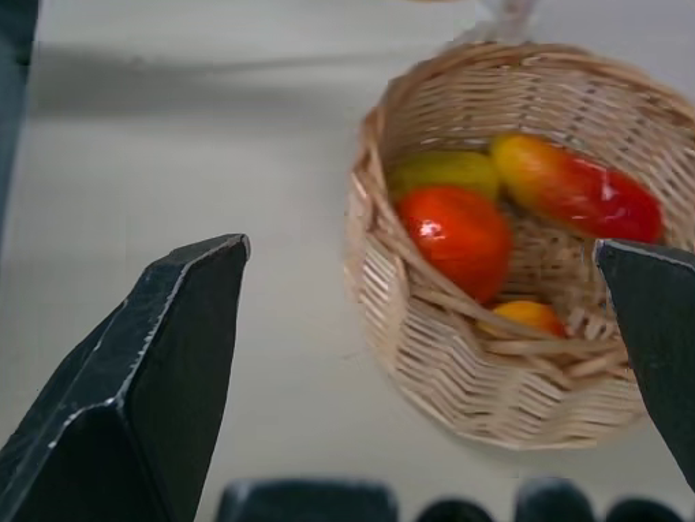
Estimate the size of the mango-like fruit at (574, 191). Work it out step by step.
Actual size ≈ 10.4 cm
Edge pixels: (492, 156), (661, 229)
Size in the image = √((661 - 492)² + (229 - 156)²) = 184 px
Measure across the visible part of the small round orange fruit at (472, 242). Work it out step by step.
Actual size ≈ 6.0 cm
Edge pixels: (411, 192), (507, 271)
Size in the image = √((507 - 411)² + (271 - 192)²) = 124 px
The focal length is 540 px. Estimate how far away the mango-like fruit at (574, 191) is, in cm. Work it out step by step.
Distance = focal length · actual size / size in the image = 540 · 10.4 / 184 = 30.5 cm
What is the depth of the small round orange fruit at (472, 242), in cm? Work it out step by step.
Distance = focal length · actual size / size in the image = 540 · 6.0 / 124 = 26.1 cm
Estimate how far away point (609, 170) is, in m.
0.32
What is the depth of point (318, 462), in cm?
24.4
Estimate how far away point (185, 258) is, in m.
0.08
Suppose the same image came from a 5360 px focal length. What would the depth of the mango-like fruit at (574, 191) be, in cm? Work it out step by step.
Distance = focal length · actual size / size in the image = 5360 · 10.4 / 184 = 303.0 cm
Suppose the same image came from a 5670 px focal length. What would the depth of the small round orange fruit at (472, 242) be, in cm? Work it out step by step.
Distance = focal length · actual size / size in the image = 5670 · 6.0 / 124 = 274.4 cm
